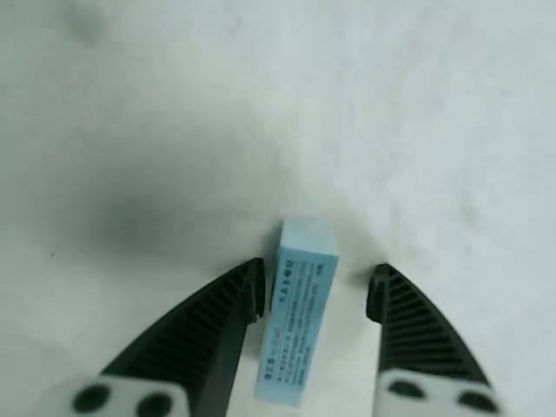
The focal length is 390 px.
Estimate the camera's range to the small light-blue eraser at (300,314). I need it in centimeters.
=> 11.6
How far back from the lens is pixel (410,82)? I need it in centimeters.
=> 10.8
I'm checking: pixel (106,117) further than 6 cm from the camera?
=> Yes.
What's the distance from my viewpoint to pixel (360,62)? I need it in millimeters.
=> 106
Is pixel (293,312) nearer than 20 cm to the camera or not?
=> Yes.
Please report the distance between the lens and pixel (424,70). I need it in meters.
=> 0.107
